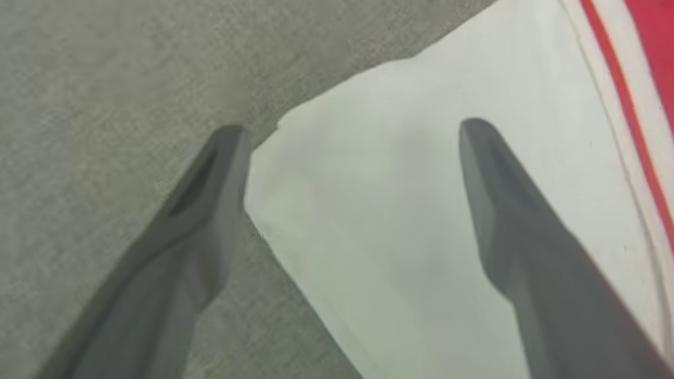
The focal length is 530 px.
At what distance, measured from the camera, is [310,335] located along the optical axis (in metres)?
0.16

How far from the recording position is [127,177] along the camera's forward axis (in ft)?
0.56

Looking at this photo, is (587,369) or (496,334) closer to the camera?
(587,369)

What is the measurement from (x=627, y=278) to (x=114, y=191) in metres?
0.15

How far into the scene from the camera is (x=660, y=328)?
0.484 ft

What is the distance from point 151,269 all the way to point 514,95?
121mm

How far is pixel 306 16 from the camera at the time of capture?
0.558 feet

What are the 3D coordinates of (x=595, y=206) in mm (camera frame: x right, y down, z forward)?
(75, 5, 152)

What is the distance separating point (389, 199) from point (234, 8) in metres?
0.08

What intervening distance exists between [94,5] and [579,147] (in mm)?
167

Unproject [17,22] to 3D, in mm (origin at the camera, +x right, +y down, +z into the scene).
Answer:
(-112, -58, 185)

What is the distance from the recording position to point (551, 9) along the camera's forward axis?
0.527 ft

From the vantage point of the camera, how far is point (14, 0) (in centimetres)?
18.8

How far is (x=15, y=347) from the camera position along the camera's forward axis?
0.17 m

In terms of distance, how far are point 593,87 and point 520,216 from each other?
3.87 inches

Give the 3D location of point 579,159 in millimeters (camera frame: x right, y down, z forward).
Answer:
(72, -9, 154)

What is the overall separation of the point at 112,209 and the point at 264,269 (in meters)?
0.05

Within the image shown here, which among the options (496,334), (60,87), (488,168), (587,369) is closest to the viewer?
(587,369)

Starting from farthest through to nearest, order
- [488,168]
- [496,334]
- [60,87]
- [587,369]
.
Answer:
[60,87]
[496,334]
[488,168]
[587,369]

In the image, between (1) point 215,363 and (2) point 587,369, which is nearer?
(2) point 587,369

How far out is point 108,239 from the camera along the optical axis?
0.17 m

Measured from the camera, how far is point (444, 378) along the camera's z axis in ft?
0.50
